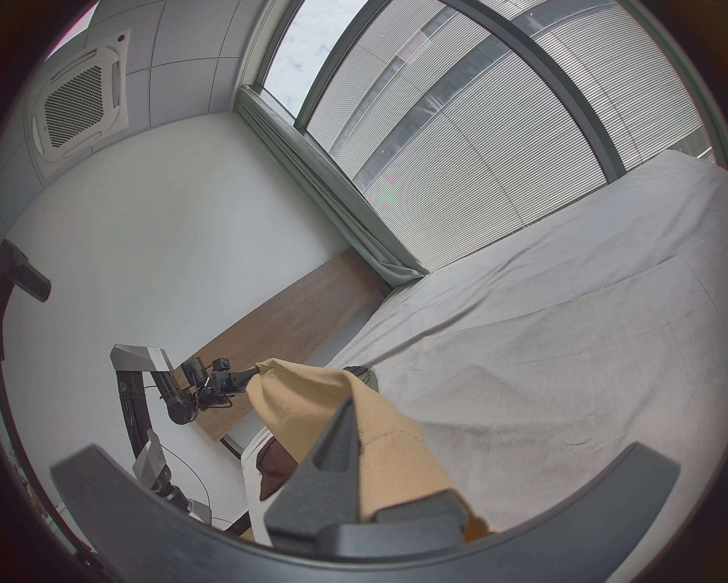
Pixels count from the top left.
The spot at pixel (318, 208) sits 5 feet from the camera.
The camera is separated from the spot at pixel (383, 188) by 4 feet.
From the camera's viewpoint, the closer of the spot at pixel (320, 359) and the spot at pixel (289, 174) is the spot at pixel (320, 359).
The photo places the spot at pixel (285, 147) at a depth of 4 feet.
